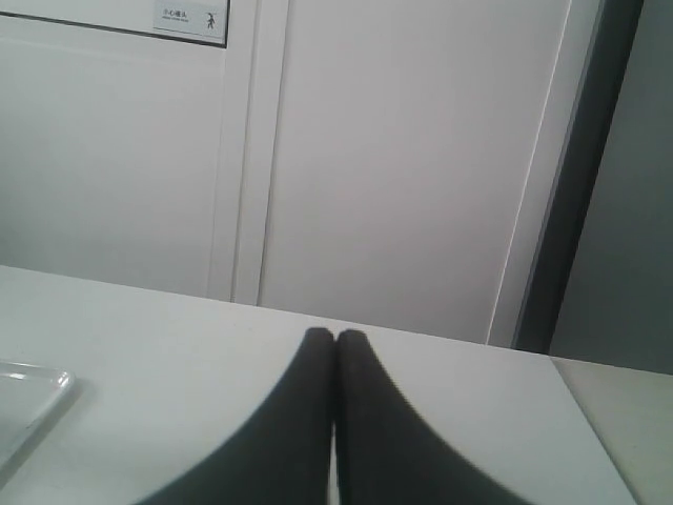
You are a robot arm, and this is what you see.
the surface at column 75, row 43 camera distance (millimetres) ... 1138
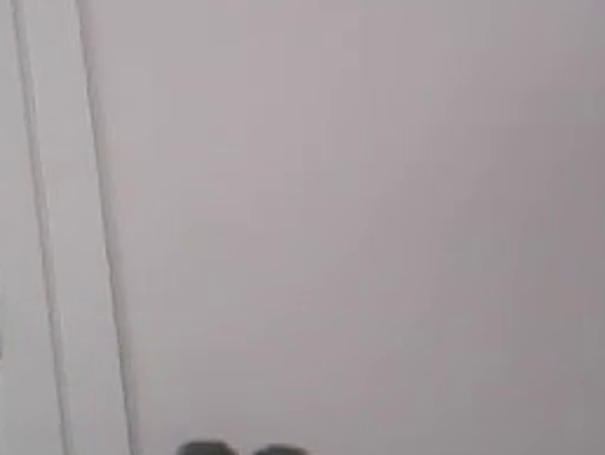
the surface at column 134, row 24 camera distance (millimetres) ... 1160
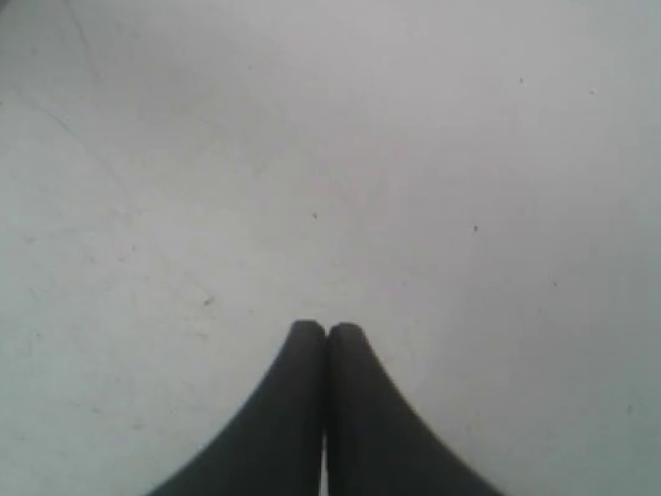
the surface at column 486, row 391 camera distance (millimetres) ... 210
